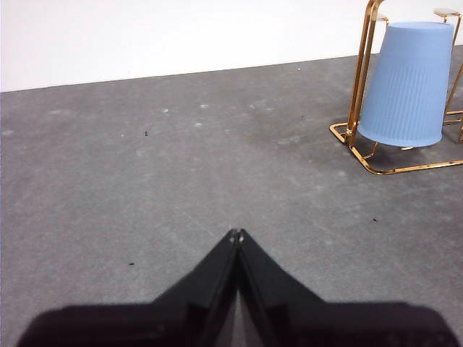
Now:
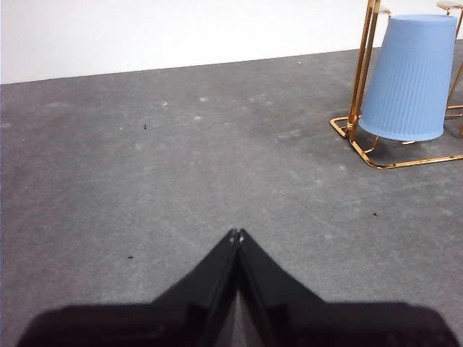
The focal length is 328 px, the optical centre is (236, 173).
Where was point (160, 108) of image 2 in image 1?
[161, 114]
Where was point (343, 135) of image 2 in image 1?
[343, 141]
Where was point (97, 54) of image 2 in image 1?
[98, 62]
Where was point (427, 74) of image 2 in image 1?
[425, 81]
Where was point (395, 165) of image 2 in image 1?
[394, 170]
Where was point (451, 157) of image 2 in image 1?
[451, 163]
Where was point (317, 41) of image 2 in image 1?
[316, 48]
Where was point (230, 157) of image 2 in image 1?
[230, 164]
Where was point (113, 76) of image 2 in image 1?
[114, 84]
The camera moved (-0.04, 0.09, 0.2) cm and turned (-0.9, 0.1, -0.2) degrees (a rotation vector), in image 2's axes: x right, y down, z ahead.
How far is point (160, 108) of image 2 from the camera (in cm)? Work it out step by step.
Match in image 1: (161, 114)
Lens distortion: small
Without the rotation = (161, 114) rotated by (0.9, -0.1, 0.2) degrees = (160, 108)
Parallax in x = 160 - 160 = 0 px, too small to triangulate
Depth ~ 53.0 cm
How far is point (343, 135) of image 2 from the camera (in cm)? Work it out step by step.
Match in image 1: (343, 141)
Lens distortion: small
Without the rotation = (343, 141) rotated by (0.9, -0.1, 0.2) degrees = (343, 136)
Parallax in y = 136 - 135 = 1 px, too small to triangulate
Depth ~ 42.4 cm
